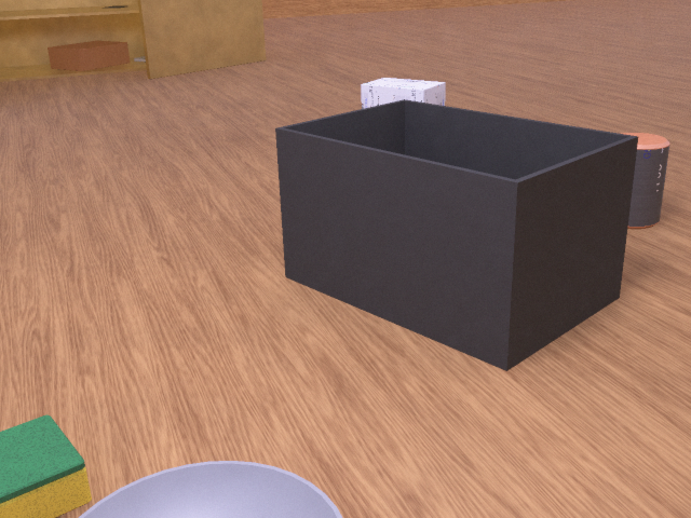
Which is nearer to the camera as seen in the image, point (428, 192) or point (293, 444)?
point (293, 444)

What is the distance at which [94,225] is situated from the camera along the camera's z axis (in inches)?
41.09

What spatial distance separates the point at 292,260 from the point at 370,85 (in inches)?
12.95

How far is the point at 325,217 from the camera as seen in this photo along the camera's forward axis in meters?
0.776

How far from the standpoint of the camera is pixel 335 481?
0.529 meters

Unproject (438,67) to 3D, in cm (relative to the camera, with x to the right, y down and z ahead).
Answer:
(27.9, -57.2, 226.3)

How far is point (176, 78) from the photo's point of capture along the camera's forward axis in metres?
2.205

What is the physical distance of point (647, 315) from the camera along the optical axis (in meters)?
0.744

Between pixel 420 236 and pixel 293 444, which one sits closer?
pixel 293 444

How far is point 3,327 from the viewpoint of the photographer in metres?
0.766

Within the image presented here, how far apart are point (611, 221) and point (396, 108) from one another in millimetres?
302

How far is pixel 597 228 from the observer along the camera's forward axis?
70.7 centimetres

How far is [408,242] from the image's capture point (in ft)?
2.292

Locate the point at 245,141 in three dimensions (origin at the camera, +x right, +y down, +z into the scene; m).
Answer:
(-0.191, -0.225, 1.462)

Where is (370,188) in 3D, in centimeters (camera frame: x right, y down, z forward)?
(2.4, -6.7, 71.5)

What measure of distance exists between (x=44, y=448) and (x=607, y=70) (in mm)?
1975

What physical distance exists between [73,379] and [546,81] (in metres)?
1.631

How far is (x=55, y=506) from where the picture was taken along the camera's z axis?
502 millimetres

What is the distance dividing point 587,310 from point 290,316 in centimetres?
29.3

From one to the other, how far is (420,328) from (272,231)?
340 millimetres
